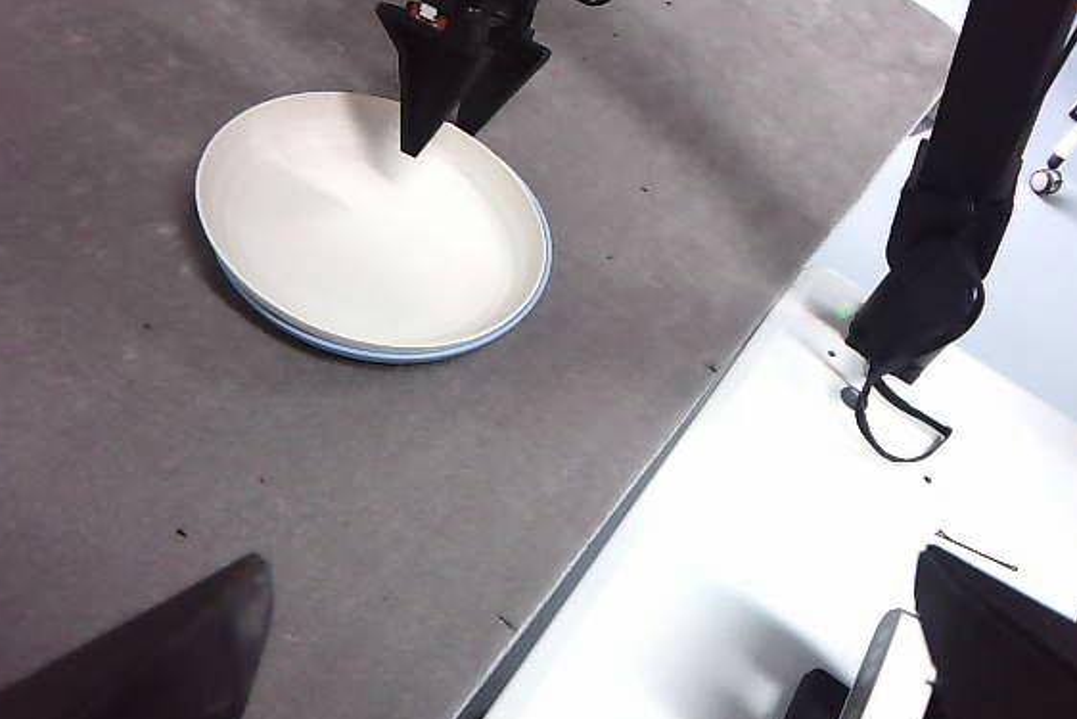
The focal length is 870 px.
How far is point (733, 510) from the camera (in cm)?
51.0
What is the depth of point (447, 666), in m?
0.413
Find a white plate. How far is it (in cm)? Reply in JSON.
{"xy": [380, 254], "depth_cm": 53.3}
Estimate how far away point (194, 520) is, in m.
0.416
